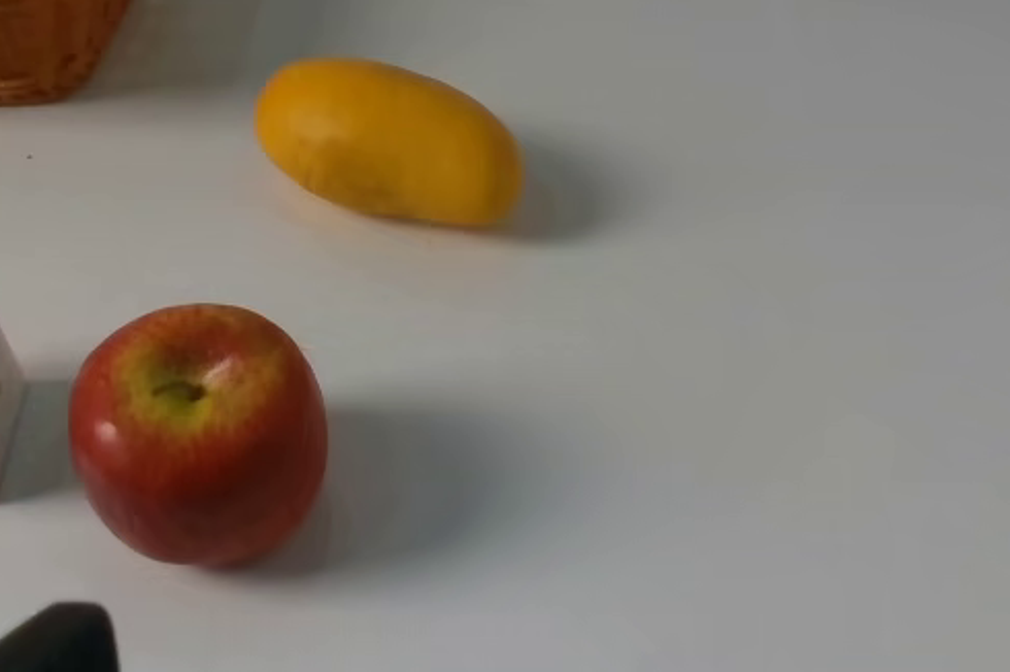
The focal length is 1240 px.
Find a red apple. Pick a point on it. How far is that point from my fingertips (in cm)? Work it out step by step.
Where the fingertips would meet: at (606, 644), depth ≈ 12.0 cm
Red apple: at (198, 431), depth ≈ 36.9 cm
Forward = object depth − fingertip depth = 36.9 − 12.0 = 24.9 cm
Right of the fingertips ≈ -11.1 cm
Down from the fingertips ≈ 0.1 cm
Total distance = √(forward² + right² + down²) = √(24.9² + (-11.1)² + 0.1²) = 27.3 cm
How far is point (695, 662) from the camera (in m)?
0.397
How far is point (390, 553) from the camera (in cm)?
42.2
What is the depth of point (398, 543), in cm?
42.5
